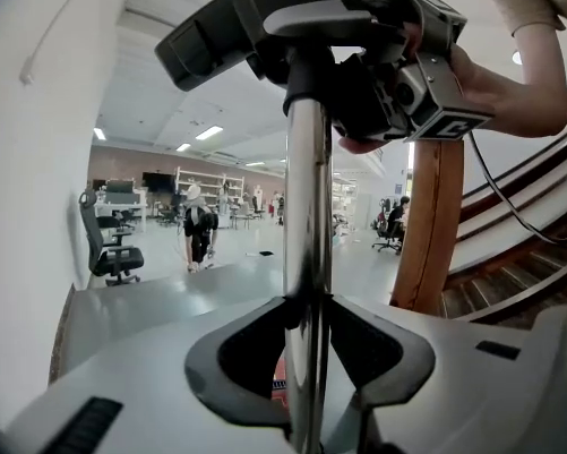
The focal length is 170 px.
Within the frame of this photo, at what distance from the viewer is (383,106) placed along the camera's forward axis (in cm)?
11.7

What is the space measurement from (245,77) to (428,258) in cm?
254.9

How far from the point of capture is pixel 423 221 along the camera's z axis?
15.88 inches

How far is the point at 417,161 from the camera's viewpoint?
1.307ft

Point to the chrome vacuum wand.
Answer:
(307, 195)

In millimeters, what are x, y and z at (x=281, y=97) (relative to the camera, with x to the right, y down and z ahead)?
(-84, -2012, 2253)

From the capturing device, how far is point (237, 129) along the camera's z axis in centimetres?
384.3

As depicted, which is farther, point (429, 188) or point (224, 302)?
point (224, 302)

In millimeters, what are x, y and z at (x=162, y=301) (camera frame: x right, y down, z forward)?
(-999, 616, 1220)

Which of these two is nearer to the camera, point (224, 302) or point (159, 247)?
point (224, 302)

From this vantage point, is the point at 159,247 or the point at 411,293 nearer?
the point at 411,293

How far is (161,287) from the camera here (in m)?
1.416

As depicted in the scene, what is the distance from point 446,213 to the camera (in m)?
0.358

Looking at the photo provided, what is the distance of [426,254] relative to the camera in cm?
40.4

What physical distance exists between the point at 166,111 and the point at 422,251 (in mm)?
4627

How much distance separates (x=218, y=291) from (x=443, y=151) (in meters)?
1.793

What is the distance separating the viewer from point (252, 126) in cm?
364.9

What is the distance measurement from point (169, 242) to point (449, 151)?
4.320 metres
